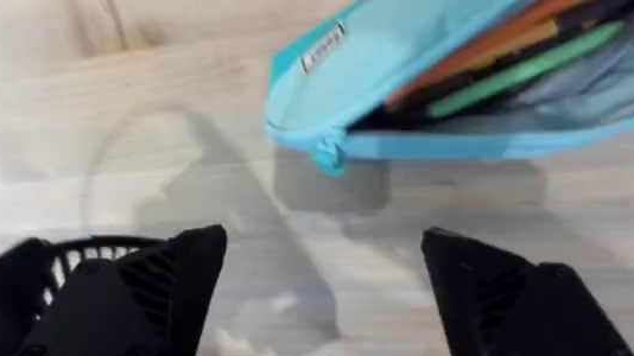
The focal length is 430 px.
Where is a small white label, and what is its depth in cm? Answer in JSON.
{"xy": [333, 37], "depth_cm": 25.0}
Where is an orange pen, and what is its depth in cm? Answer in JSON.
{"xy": [501, 36], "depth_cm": 23.5}
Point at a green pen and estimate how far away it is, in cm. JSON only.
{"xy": [518, 75], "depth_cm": 24.0}
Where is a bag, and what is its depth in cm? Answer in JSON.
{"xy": [388, 37], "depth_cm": 21.5}
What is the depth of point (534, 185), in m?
0.30
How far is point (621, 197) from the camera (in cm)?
29.1
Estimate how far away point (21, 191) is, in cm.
39.0
